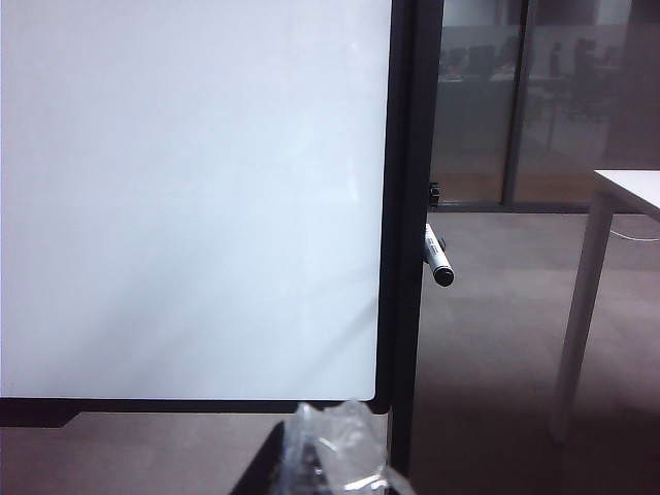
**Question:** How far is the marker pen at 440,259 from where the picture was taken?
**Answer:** I'd say 15.4 in.

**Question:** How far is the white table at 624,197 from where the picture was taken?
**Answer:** I'd say 37.4 in.

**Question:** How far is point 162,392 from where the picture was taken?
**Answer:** I'd say 19.1 in.

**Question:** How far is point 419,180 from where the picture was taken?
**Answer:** I'd say 15.2 in.

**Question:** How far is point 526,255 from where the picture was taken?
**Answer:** I'd say 99.6 in.

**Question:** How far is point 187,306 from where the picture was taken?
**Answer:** I'd say 17.7 in.

